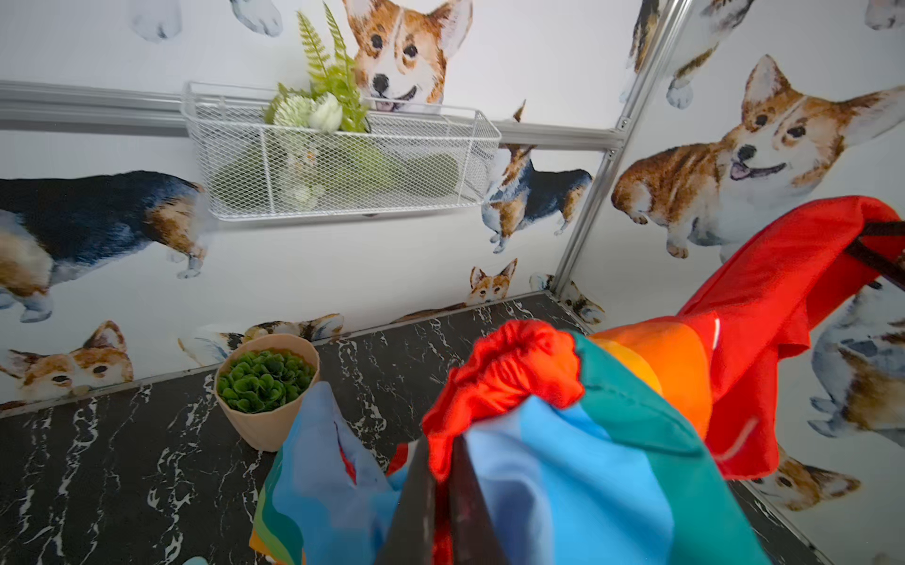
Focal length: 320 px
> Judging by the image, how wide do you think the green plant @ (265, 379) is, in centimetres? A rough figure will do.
My estimate is 8 cm.
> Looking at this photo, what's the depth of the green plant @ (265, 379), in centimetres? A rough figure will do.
Close to 44 cm.
